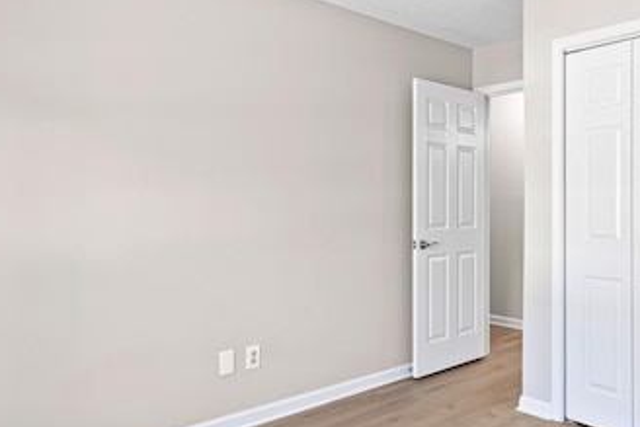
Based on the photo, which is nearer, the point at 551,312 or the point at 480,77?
the point at 551,312

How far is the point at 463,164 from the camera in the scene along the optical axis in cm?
399

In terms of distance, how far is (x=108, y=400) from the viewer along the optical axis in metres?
2.76

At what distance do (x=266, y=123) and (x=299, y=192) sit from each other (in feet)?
1.45

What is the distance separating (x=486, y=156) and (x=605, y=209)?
5.09 feet

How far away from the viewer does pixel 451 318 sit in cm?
392

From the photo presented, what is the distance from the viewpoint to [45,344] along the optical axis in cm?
260

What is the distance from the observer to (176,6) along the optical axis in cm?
292

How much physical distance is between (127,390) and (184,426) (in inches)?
14.3

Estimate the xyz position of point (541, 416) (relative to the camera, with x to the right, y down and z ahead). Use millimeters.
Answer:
(1274, 1162, 2978)

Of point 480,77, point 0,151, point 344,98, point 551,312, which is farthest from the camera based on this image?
point 480,77

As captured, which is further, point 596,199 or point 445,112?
point 445,112

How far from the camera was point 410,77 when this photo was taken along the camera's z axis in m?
3.89

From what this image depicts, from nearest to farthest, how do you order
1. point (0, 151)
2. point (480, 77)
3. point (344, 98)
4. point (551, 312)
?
1. point (0, 151)
2. point (551, 312)
3. point (344, 98)
4. point (480, 77)

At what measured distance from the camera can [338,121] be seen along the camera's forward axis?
3.51 metres

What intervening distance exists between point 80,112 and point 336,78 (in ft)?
4.86

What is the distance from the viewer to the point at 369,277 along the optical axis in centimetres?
368

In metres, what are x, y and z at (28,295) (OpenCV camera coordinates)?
(-1.19, 0.34, 2.56)

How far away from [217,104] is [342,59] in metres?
0.93

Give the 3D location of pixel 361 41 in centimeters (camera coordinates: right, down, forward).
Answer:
(30, -114, 362)

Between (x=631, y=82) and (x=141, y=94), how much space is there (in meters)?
2.44

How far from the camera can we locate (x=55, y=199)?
8.60ft

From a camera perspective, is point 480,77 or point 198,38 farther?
point 480,77
